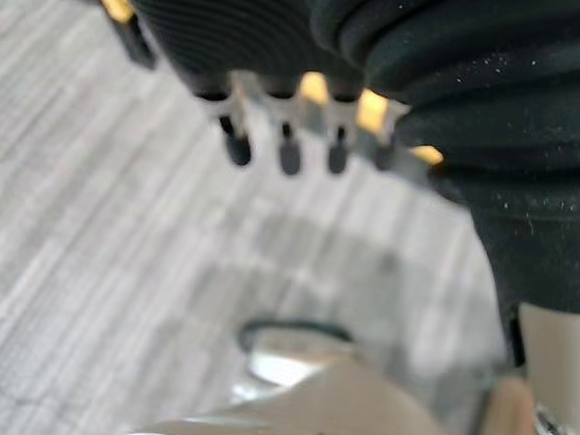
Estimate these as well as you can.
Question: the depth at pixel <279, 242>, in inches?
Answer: 20.3 in

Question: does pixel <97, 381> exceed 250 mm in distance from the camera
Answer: yes

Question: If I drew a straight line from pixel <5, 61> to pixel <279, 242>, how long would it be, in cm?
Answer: 55.9 cm

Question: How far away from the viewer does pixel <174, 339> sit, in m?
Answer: 0.465 m

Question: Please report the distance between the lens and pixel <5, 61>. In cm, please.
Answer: 55.9 cm

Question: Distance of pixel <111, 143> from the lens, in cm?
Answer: 53.2 cm

